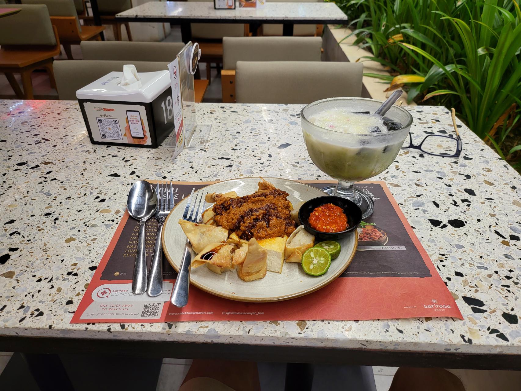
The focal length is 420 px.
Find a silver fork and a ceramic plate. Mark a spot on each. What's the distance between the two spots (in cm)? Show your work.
Silver fork: at (187, 254), depth ≈ 52.1 cm
Ceramic plate: at (272, 280), depth ≈ 50.9 cm
Offset in the image plane ≈ 10.9 cm
Depth offset = 52.1 − 50.9 = 1.2 cm
Distance = √(offset in the image plane² + depth offset²) = √(10.9² + 1.2²) = 11.0 cm
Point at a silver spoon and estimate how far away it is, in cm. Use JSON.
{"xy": [141, 213], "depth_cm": 63.4}
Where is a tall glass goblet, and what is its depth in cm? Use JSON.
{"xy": [353, 146], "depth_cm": 57.5}
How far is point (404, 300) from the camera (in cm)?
50.8
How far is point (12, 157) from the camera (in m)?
0.80
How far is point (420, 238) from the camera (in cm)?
61.1
